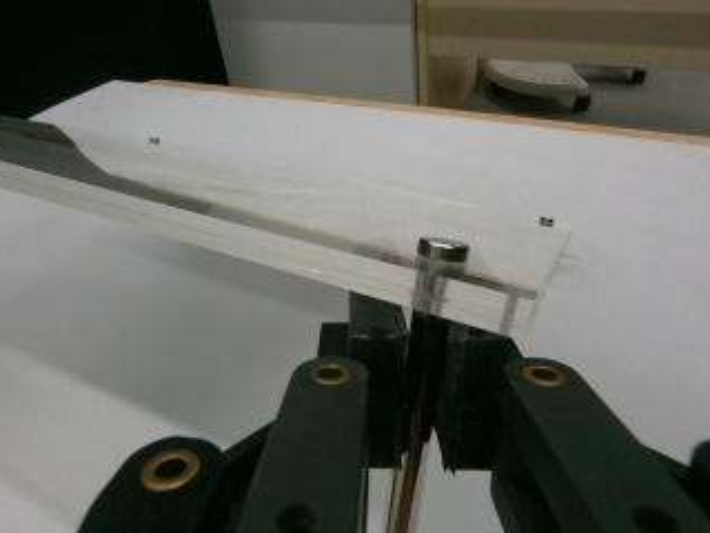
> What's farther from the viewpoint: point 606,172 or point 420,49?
Point 420,49
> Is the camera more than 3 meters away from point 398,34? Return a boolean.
False
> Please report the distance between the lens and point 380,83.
~1.47 meters
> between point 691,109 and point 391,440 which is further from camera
Point 691,109
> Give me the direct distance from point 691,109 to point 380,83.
~1.04 meters
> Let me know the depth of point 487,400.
~0.08 meters
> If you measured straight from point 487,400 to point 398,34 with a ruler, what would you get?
~1.46 meters
